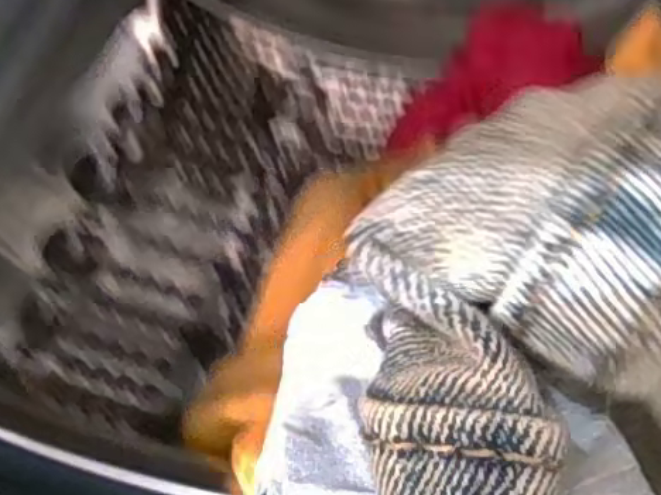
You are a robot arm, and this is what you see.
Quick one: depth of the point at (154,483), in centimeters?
~26.2 cm.
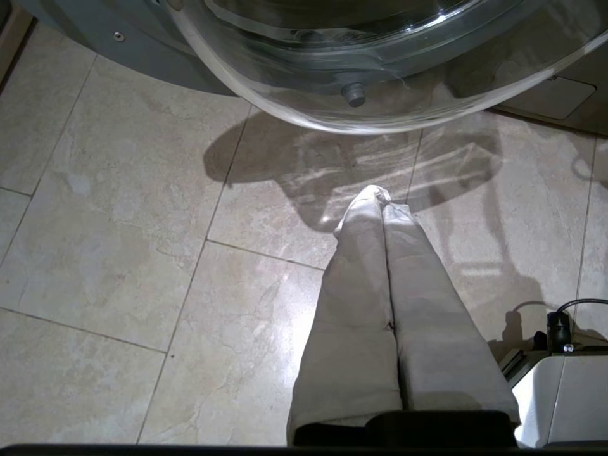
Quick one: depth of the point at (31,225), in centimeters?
~81.4 cm.
